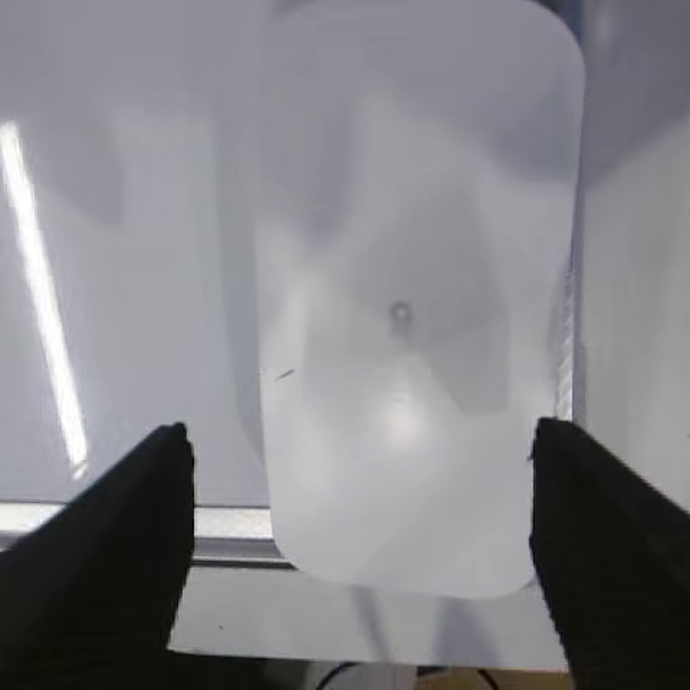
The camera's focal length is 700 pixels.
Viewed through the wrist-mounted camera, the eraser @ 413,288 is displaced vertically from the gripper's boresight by 0.02 metres up.
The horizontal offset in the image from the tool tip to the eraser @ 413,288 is 0.01 metres right.
